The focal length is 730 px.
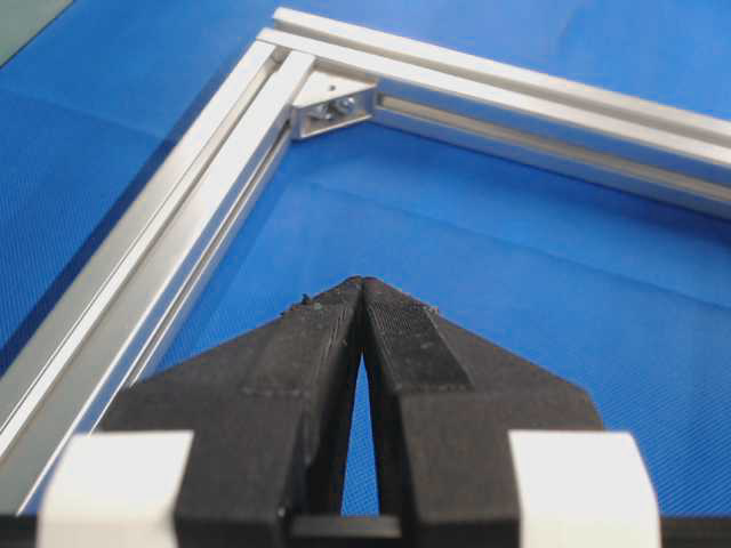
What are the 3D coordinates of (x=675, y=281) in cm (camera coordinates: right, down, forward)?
(12.9, 0.5, 28.9)

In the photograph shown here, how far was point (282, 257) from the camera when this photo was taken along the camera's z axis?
0.920 feet

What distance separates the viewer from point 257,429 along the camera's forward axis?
7.2 centimetres

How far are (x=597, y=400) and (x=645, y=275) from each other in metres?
0.07

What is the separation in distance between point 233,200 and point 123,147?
68 mm

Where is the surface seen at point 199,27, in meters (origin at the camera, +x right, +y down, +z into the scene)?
(-0.078, -0.123, 0.369)

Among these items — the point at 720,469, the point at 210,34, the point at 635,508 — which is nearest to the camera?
the point at 635,508

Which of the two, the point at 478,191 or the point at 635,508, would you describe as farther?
the point at 478,191

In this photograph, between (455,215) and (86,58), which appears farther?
(86,58)

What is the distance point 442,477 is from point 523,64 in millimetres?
336

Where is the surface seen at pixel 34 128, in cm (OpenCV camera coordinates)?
(-13.8, -6.1, 31.5)

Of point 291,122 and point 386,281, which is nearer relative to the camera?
point 386,281

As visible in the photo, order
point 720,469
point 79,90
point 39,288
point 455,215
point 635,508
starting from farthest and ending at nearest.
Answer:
point 79,90
point 455,215
point 39,288
point 720,469
point 635,508

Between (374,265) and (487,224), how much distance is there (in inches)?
2.10

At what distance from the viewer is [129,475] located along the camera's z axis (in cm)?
6.7

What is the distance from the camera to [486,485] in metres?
0.07

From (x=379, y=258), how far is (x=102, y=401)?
0.384 feet

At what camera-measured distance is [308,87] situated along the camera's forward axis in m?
0.31

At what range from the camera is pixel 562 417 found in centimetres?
7.4

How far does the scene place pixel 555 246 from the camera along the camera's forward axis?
11.62 inches

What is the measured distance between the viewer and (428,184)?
1.021 ft

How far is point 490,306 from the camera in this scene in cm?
27.4
